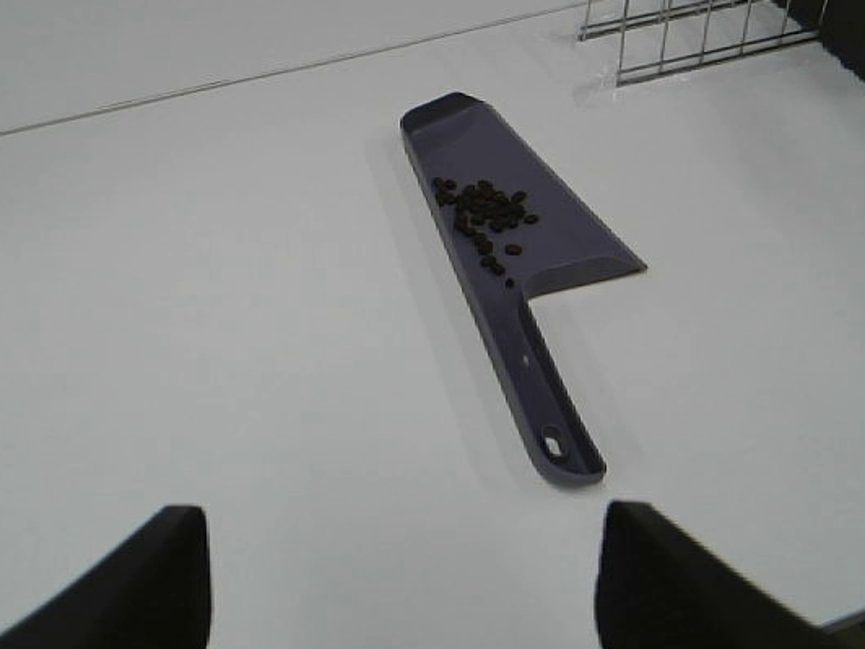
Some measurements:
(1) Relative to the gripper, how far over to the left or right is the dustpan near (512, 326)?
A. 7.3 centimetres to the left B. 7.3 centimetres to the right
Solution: B
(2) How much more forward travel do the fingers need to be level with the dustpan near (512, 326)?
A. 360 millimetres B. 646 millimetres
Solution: A
